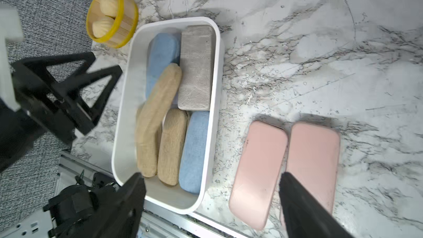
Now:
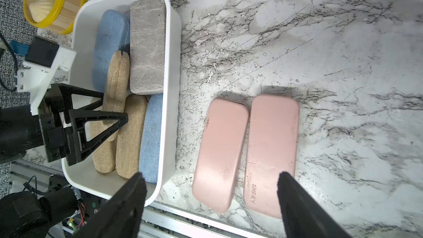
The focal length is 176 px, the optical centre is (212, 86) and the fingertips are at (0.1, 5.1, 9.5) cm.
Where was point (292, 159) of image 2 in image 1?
[331, 188]
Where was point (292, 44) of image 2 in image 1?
[333, 77]
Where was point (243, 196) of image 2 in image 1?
[278, 218]
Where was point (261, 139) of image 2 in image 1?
[299, 164]
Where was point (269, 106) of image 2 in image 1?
[309, 134]
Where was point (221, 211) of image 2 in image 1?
[256, 229]
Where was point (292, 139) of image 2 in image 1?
[331, 169]
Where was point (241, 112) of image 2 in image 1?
[281, 136]
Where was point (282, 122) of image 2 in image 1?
[321, 150]
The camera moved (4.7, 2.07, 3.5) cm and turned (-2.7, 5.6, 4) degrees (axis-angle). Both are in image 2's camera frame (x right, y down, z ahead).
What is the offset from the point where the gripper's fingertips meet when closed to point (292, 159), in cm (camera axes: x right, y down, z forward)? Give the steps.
Same point in image 1: (331, 188)
Lens distortion: small
Corrected for the turn = (331, 188) rotated by (2.7, -5.6, -4) degrees = (311, 164)
Shift in x = 311 - 292 = 19 px
Pixels from centre = 311 - 212 = 99 px
Depth = (focal length * move right - pixels from centre * move ahead) / shift = (176 * 4.7 - 99 * 3.5) / 19 = (827.2 - 346.5) / 19 = 480.7 / 19 = 25.3 cm
Right of the camera ≈ 11.5 cm
Down from the camera ≈ 9.9 cm
Offset = (right, down, depth) - fingertips = (11.5, 9.9, 25.3) - (0.1, 5.1, 9.5) = (11.4, 4.8, 15.8) cm
Would the fingertips close on that exact spot? no
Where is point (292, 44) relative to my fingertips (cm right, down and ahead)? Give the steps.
Same point in image 1: (333, 77)
Lens distortion: small, but non-square pixels can throw off triangulation
Depth ≈ 29.3 cm
Right of the camera ≈ 13.5 cm
Down from the camera ≈ -6.4 cm
Offset = (right, down, depth) - fingertips = (13.5, -6.4, 29.3) - (0.1, 5.1, 9.5) = (13.4, -11.5, 19.8) cm
Would the fingertips close on that exact spot? no
